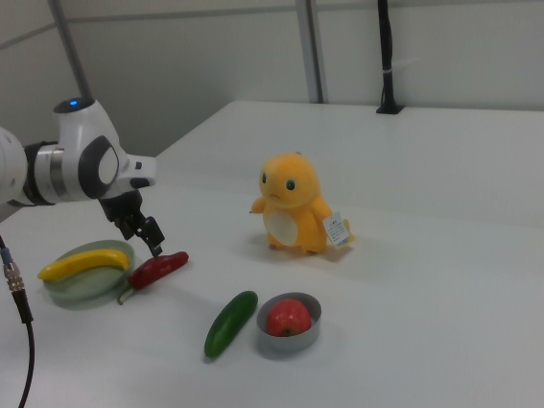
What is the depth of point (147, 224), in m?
1.11
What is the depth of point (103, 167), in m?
0.95
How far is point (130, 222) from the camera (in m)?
1.13
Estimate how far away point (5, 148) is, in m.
0.70
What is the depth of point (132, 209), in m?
1.11
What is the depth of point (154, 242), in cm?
113.5
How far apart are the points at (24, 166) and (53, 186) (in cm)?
19.3
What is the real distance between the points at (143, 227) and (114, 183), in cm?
10.2
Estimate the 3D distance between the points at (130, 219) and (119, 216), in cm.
2.7
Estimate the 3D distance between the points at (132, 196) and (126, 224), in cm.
6.8
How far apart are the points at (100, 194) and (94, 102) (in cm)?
15.6
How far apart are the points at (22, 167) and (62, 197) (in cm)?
21.3
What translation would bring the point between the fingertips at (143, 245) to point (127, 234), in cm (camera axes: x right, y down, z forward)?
-3.8, -2.2, 1.2
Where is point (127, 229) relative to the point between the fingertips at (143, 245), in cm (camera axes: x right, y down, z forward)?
-3.6, -3.2, 0.8
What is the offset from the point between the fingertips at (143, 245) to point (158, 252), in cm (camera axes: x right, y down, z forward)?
4.1, 1.3, -3.6
